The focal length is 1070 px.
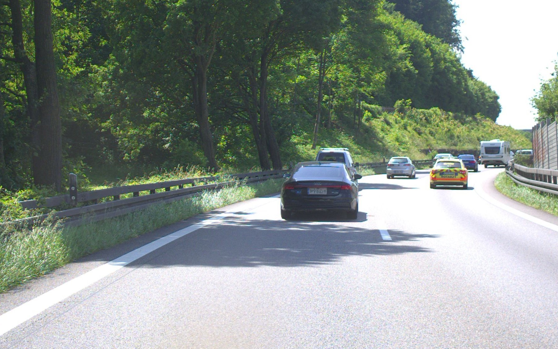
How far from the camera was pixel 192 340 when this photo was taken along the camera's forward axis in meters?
8.86

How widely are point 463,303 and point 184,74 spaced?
3570 centimetres

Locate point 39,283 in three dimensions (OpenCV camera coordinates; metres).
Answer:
(-2.83, 1.29, 12.65)

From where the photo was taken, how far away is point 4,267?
39.5 ft

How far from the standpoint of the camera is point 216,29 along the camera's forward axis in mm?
47983

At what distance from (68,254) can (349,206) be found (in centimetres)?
1104

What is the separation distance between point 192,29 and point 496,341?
121 ft

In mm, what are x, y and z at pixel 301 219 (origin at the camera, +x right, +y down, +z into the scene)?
(548, 1065, 25622)

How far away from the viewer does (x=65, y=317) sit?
10.1 m

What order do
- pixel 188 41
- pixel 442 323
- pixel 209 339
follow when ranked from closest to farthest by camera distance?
pixel 209 339 → pixel 442 323 → pixel 188 41

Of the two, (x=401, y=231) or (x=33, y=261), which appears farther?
(x=401, y=231)

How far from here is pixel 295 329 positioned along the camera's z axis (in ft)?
31.2

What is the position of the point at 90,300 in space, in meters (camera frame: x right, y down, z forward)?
(-1.99, 1.32, 11.29)

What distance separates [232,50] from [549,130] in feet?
55.8

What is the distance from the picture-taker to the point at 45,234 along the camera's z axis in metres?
13.7

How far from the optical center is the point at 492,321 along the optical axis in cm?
1025

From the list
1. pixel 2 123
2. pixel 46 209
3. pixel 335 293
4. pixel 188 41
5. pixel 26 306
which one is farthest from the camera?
pixel 188 41

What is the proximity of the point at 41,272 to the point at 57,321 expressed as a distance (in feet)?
11.5

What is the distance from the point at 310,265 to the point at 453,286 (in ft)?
8.71

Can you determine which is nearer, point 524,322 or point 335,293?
point 524,322

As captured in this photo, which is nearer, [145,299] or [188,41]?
[145,299]

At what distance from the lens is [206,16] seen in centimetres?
4408

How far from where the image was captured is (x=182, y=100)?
47903 millimetres
